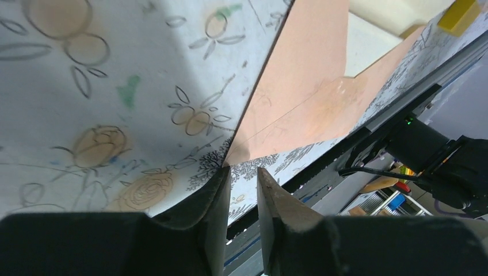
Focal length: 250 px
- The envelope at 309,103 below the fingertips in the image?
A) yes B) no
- B) no
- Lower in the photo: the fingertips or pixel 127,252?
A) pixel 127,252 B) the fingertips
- A) pixel 127,252
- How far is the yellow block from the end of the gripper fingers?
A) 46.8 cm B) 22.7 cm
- B) 22.7 cm
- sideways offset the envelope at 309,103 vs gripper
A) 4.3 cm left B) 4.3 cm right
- B) 4.3 cm right
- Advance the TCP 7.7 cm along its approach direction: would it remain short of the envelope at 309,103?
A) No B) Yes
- A) No
